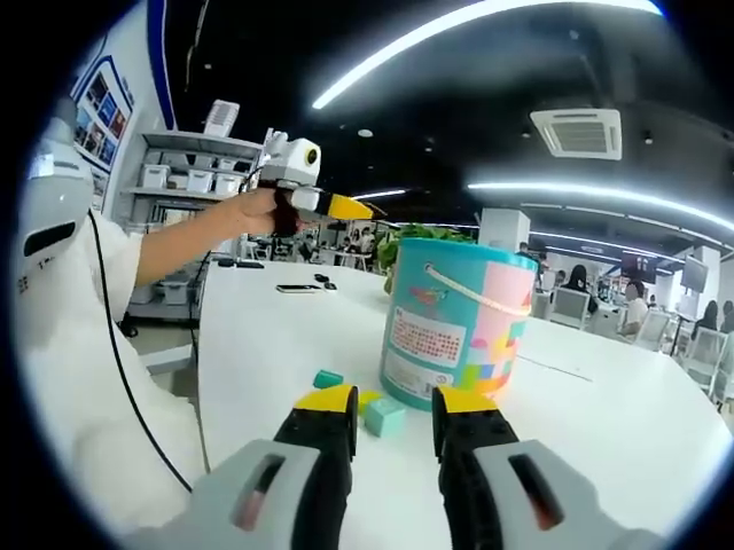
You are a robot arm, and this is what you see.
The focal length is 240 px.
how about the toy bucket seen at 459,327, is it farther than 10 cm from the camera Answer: yes
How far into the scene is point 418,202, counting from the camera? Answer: 566.8 cm
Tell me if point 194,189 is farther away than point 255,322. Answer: yes
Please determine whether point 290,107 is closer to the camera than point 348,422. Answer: no
